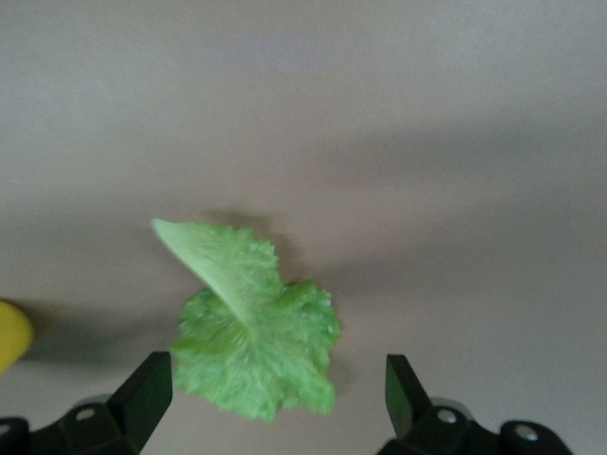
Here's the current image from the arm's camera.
[request] The lettuce located at (250, 327) is on the left or the right of the end effector?
a. right
b. left
[reply] b. left
[request] How far does the lettuce located at (250, 327) lie from the point of view of this shot?
a. 41.4 cm
b. 22.7 cm
[reply] b. 22.7 cm
